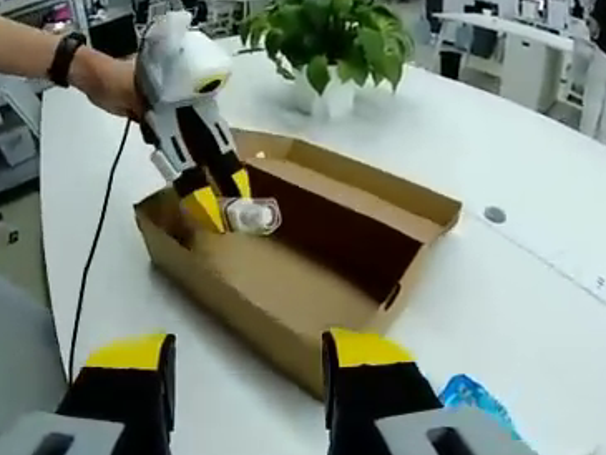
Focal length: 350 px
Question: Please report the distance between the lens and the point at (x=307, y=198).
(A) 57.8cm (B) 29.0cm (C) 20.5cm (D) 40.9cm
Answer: (D) 40.9cm

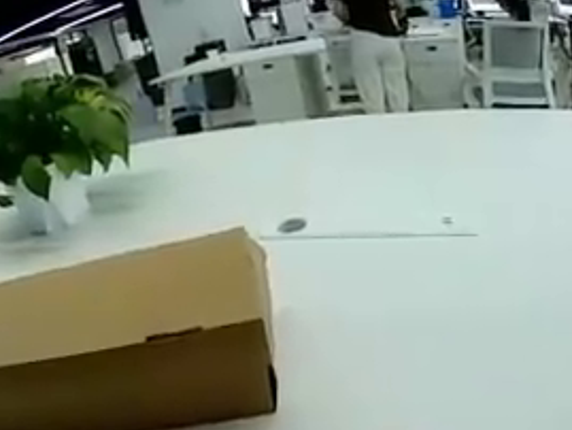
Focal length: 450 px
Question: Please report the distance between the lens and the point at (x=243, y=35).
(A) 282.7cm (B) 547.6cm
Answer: (B) 547.6cm

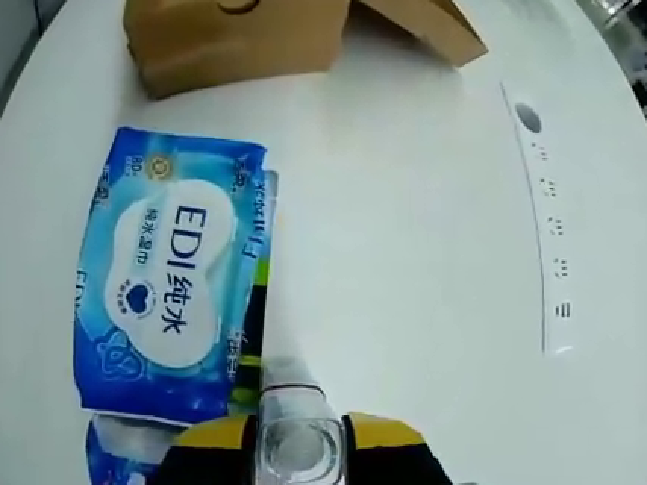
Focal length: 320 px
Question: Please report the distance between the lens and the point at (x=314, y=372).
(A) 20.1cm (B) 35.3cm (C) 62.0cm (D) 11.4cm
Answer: (A) 20.1cm

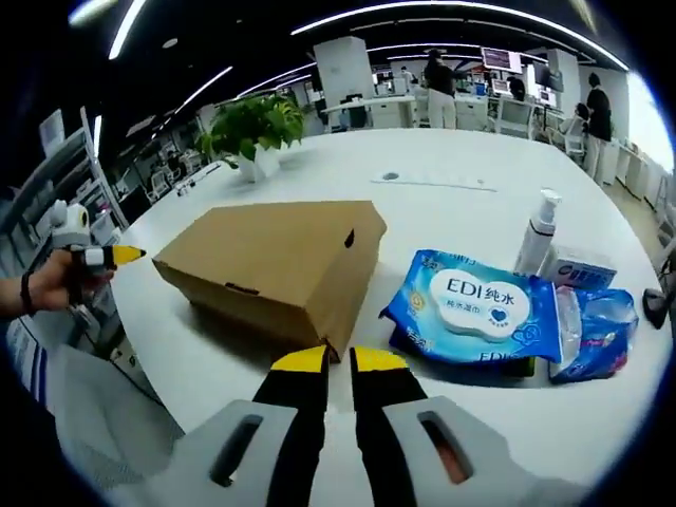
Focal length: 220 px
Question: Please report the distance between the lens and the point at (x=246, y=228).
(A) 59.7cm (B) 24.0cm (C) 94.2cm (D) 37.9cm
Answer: (B) 24.0cm

